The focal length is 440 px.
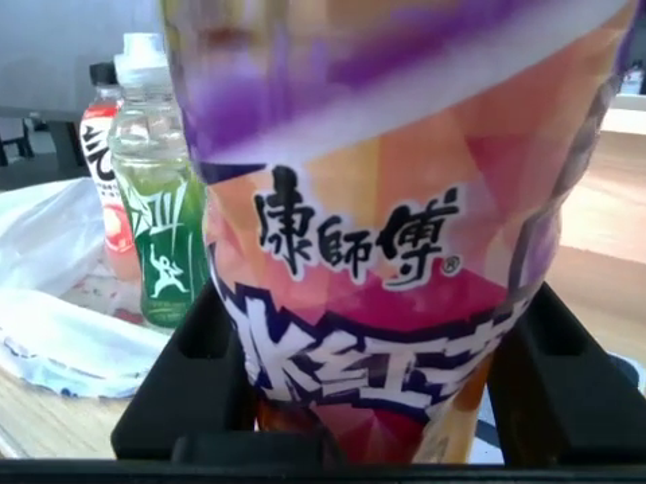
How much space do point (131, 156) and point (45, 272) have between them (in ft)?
0.714

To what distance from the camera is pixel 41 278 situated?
1.422 ft

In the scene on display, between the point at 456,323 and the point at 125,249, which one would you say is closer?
the point at 456,323

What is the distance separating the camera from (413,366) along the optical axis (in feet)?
0.244

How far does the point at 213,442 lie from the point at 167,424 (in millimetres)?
11

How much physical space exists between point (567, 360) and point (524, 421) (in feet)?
0.045

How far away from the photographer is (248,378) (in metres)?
0.086

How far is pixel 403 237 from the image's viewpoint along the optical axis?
2.41 inches

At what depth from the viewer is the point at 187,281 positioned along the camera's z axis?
0.339 meters

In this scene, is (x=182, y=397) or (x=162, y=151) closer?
(x=182, y=397)

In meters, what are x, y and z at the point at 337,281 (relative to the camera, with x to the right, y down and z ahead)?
(0.002, 0.006, 0.065)

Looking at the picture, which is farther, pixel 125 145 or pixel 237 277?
pixel 125 145

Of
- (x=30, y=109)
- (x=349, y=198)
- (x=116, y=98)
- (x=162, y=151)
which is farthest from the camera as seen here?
(x=30, y=109)

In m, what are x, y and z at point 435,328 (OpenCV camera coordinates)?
(0.018, 0.014, 0.070)

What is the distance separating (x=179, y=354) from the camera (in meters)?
0.083

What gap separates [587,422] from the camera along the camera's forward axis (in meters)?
0.067

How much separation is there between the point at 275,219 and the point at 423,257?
22 millimetres

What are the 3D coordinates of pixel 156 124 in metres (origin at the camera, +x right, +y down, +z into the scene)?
(-0.109, -0.077, 0.294)

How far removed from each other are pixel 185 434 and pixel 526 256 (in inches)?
2.33

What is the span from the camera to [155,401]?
0.243 feet

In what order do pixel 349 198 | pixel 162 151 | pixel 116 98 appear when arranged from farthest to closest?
pixel 116 98 > pixel 162 151 > pixel 349 198

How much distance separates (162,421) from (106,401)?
28.8 cm

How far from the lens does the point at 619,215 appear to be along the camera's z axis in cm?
46.0
